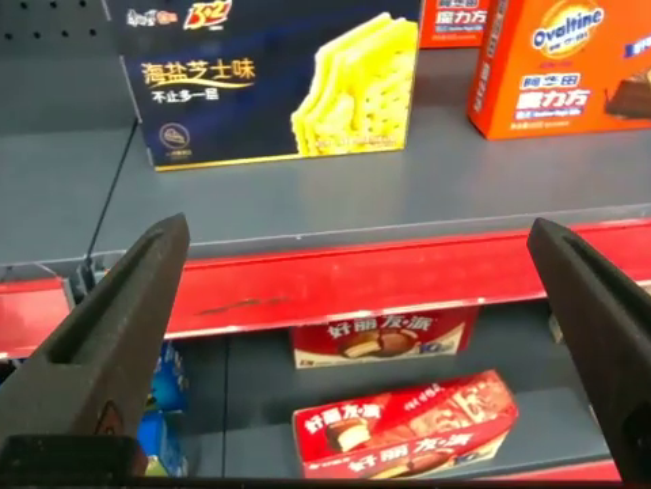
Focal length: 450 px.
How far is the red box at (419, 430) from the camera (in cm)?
52.2
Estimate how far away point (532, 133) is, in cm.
32.5
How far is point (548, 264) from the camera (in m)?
0.114
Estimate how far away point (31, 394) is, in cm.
6.8
